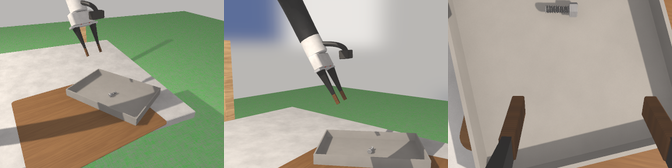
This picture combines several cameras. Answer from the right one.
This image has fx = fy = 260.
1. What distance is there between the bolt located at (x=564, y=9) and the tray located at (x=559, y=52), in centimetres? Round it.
I get 4 centimetres.
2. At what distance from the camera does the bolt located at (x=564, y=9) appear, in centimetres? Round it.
It's about 24 centimetres away.
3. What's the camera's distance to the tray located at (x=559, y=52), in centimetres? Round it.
I'd say 25 centimetres.
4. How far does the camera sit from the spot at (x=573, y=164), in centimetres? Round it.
23 centimetres.
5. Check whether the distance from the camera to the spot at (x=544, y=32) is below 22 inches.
yes
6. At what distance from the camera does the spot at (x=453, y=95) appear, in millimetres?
I'd say 257 millimetres.
